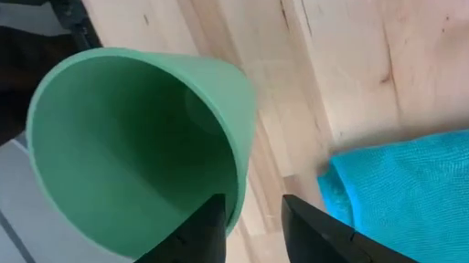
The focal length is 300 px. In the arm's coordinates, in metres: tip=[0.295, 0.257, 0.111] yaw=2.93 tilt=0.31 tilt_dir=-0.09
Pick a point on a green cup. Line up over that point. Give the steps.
Green cup: at (107, 152)
Where the gripper would land: (296, 125)
Gap right in the picture: about -0.075 m
Gap up in the picture: about 0.008 m, ignoring height (the point only appears below the landing spot because of the viewpoint)
Picture right, in the arm's axes = (cos(yaw), sin(yaw)) = (cos(2.93), sin(2.93)) = (-0.978, 0.210)
Picture up, in the arm's axes = (-sin(yaw), cos(yaw)) = (-0.210, -0.978)
Move = gap right * picture right + gap up * picture up = -0.075 * (-0.978, 0.210) + 0.008 * (-0.210, -0.978) = (0.072, -0.024) m
Goal = tip + move = (0.295, 0.257) + (0.072, -0.024) = (0.367, 0.233) m
Length of the move = sqrt(0.072^2 + (-0.024)^2) = 0.076 m
Lined up to begin with (within 0.02 m)? 0.076 >= 0.02, so no
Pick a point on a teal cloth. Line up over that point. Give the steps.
Teal cloth: at (428, 193)
Where the gripper would land: (296, 125)
Gap right in the picture: about 0.084 m
Gap up in the picture: about -0.030 m
Picture right, in the arm's axes = (cos(yaw), sin(yaw)) = (cos(2.93), sin(2.93)) = (-0.978, 0.210)
Picture up, in the arm's axes = (-sin(yaw), cos(yaw)) = (-0.210, -0.978)
Move = gap right * picture right + gap up * picture up = 0.084 * (-0.978, 0.210) + (-0.030) * (-0.210, -0.978) = (-0.076, 0.047) m
Goal = tip + move = (0.295, 0.257) + (-0.076, 0.047) = (0.219, 0.304) m
Length of the move = sqrt((-0.076)^2 + 0.047^2) = 0.089 m
Lined up to begin with (within 0.02 m)? 0.089 >= 0.02, so no
